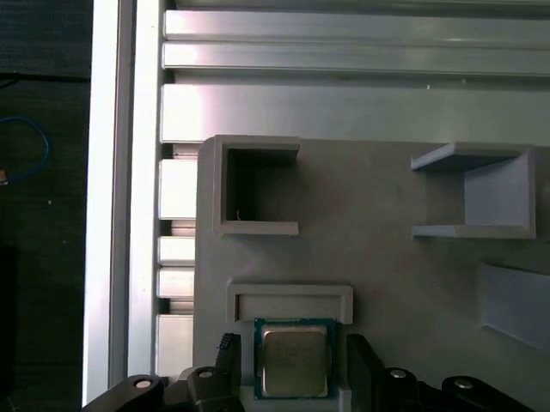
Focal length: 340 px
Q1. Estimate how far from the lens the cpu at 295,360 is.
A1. The cpu at 295,360 sits about 15.2cm away.

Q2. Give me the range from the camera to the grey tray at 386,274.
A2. Roughly 16.9cm.

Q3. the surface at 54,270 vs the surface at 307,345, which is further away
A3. The surface at 54,270 is deeper.

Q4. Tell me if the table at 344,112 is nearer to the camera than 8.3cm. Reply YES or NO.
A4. NO

